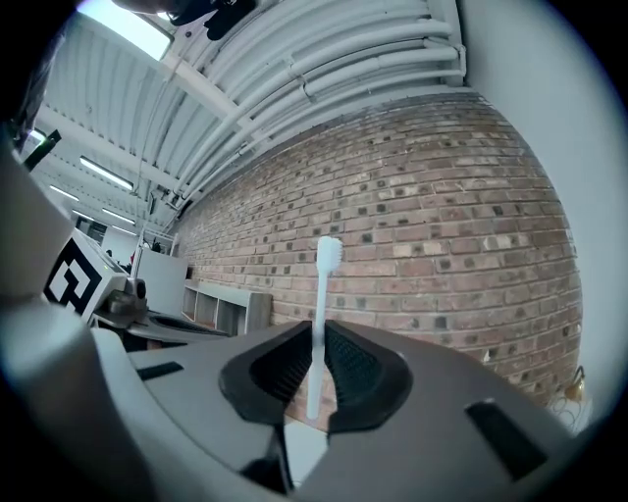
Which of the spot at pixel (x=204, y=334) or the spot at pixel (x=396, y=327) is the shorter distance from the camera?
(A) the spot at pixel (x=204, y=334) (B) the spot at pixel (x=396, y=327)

(A)

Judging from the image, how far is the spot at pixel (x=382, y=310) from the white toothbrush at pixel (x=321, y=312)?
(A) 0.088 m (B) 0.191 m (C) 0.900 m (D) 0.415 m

(D)

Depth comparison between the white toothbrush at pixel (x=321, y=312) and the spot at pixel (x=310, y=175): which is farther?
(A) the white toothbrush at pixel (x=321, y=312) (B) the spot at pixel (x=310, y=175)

(B)

